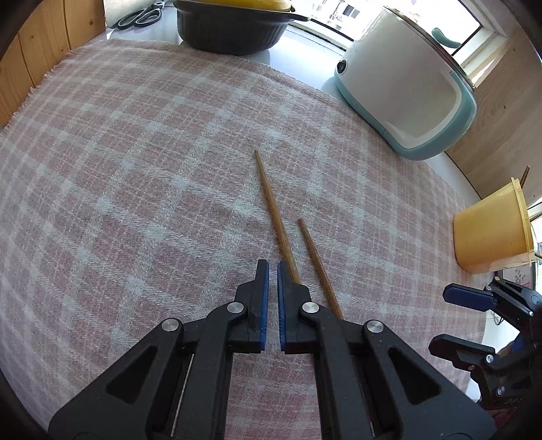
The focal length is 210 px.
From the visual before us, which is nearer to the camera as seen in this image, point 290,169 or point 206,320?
point 206,320

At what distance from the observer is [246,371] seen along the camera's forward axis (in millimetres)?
110

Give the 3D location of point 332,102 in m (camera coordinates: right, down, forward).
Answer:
(0.075, -0.138, 0.223)

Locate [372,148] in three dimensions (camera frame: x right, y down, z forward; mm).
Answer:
(119, -78, 217)

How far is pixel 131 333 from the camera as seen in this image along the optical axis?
0.314 feet

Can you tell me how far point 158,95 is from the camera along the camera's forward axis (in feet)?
0.51

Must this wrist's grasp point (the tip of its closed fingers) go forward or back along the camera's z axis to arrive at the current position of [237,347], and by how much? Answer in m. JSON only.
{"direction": "back", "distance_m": 0.066}

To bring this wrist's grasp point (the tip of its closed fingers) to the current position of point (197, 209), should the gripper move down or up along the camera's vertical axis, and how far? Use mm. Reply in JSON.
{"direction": "up", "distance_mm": 38}

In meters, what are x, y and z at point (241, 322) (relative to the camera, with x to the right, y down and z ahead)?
(-0.012, 0.042, 0.073)

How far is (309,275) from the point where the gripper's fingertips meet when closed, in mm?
33

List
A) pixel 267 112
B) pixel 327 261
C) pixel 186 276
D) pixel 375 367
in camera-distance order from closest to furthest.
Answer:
pixel 375 367 → pixel 186 276 → pixel 327 261 → pixel 267 112

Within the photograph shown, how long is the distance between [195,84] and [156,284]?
0.18 metres

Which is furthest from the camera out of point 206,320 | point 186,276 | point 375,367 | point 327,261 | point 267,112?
point 267,112

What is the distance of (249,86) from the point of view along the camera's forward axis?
7.46 inches

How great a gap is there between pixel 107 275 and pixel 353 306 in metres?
0.18

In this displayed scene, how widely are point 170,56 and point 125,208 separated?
19.7cm

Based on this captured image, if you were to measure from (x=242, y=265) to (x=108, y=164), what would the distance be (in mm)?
131

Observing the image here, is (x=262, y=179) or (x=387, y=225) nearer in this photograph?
(x=262, y=179)

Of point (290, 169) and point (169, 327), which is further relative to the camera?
point (290, 169)

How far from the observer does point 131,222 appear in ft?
0.39

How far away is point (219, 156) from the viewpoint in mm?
154

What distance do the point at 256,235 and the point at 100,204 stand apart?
0.390 feet

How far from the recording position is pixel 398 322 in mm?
156

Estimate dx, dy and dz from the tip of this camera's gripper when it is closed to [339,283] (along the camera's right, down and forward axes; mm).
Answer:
(53, 19, 20)

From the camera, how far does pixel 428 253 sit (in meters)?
0.20

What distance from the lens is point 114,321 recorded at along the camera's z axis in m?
0.09

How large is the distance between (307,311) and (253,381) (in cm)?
8.7
